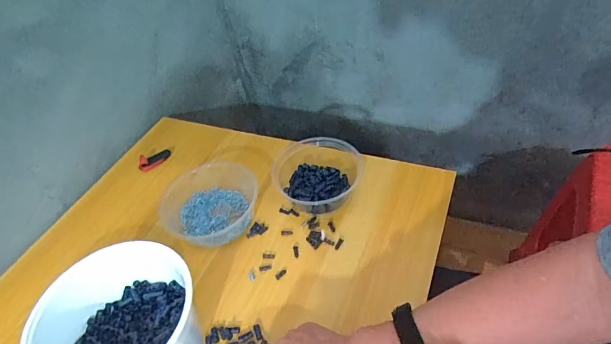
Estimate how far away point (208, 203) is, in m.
0.561
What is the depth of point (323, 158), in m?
0.572
